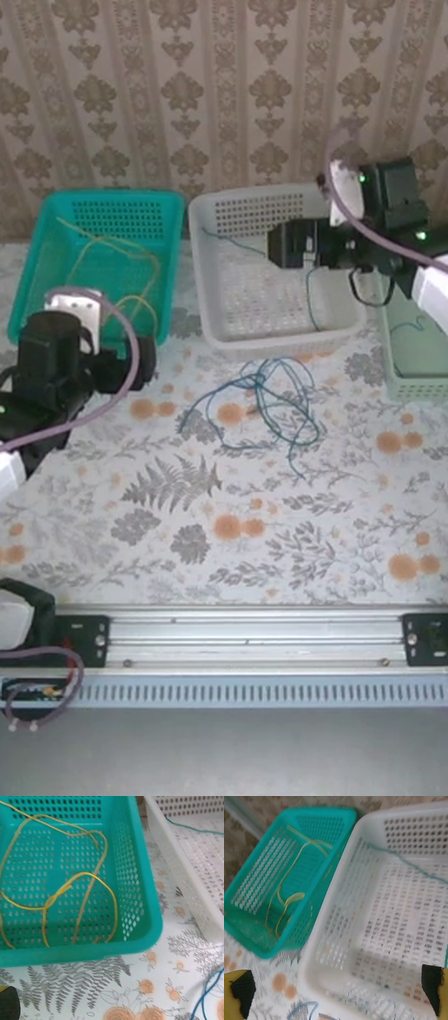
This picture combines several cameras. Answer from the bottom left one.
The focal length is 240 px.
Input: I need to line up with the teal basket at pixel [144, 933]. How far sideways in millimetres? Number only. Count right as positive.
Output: +15
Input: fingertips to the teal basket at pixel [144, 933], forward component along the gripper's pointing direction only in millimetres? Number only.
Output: 141
